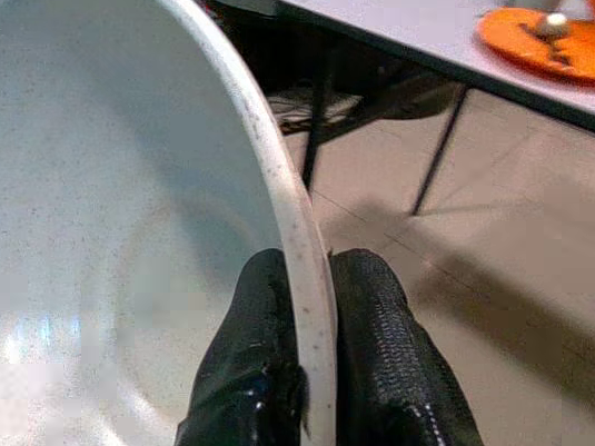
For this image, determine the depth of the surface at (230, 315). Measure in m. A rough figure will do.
0.07 meters
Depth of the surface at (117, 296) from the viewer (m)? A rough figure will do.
0.14 meters
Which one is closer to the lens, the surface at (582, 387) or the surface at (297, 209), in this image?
the surface at (297, 209)
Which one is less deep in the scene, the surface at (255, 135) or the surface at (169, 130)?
the surface at (255, 135)
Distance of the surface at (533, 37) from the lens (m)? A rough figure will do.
0.55 meters
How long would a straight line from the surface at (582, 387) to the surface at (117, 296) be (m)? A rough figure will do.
1.05 meters
